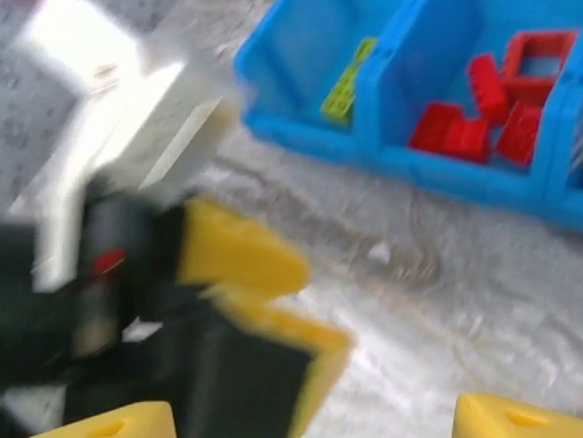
the depth at point (408,147), in inches? Just the number.
19.5
Distance from camera: which is greater, point (299,296) or point (556,111)?
point (299,296)
Find the difference in distance from the camera, point (104,365) versus point (141,55). (Unit: inches) Just the number.
0.9
Please tell me the depth of point (557,422) as seen from the camera. (Unit: inches) Just the number.
3.0
